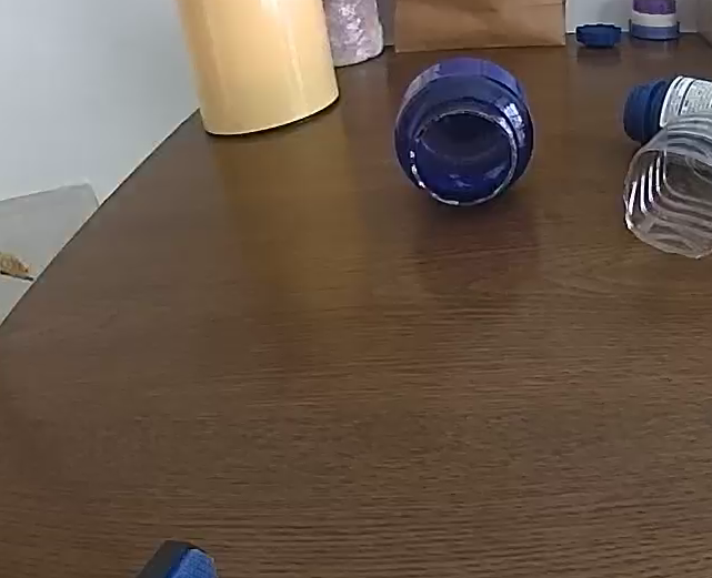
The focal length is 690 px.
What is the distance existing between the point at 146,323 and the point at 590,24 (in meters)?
0.670

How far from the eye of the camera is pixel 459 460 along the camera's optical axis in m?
0.265

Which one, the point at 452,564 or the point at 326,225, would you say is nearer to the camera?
the point at 452,564

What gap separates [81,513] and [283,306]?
0.159 m

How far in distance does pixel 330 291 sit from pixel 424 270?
0.054 meters

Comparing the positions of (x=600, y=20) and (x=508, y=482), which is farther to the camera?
(x=600, y=20)

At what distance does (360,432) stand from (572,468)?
0.301 ft

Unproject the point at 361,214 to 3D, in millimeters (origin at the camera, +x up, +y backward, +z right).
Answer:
(49, -453, 3)

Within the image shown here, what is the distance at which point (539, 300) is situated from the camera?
341mm

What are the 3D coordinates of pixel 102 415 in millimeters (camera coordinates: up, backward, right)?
(-62, -336, -134)

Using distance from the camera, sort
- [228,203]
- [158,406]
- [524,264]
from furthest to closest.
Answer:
[228,203], [524,264], [158,406]

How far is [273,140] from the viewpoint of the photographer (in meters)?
0.610

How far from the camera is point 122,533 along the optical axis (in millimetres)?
269

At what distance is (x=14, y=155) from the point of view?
1.080 meters

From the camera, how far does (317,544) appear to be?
24.5cm

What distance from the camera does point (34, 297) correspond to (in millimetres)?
459

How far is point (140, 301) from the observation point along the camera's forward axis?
0.420 meters

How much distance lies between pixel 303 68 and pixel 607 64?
12.32 inches

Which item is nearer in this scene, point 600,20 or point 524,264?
point 524,264

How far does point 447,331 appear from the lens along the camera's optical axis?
1.097 ft

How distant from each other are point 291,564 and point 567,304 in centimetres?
18.7

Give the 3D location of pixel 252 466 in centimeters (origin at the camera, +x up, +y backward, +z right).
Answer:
(-7.5, -28.6, -4.6)

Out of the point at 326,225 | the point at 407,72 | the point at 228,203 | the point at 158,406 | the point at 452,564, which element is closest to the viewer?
the point at 452,564
